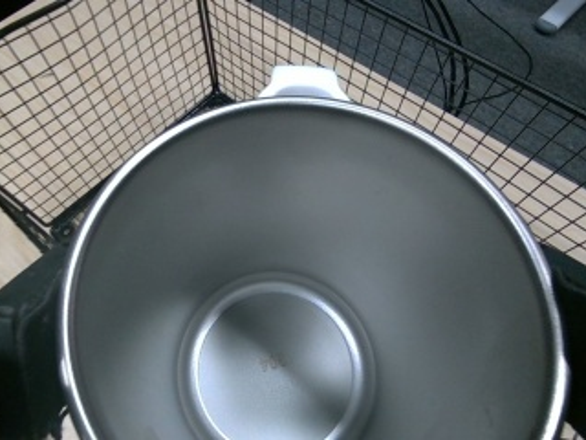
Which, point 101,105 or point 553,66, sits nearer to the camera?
point 101,105

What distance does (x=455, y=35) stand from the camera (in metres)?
1.409

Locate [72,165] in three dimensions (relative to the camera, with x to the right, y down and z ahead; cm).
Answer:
(-18.5, -4.5, 31.7)

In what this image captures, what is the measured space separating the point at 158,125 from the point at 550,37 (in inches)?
61.47

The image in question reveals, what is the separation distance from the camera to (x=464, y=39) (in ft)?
4.673

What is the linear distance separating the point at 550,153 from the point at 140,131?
3.792ft

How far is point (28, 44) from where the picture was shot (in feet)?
1.355

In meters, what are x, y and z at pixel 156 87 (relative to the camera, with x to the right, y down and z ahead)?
(-0.138, -0.134, 0.391)

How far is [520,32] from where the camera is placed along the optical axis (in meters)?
1.446

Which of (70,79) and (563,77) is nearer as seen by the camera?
(70,79)

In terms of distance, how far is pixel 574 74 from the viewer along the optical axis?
4.495 feet

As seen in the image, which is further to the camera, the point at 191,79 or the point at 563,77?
the point at 563,77

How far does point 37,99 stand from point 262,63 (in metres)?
0.233

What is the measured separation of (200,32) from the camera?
1.430 ft

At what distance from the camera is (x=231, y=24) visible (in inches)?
17.26

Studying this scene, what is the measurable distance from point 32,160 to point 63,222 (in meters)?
0.080

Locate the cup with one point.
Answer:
(310, 275)

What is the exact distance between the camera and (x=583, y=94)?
4.378ft
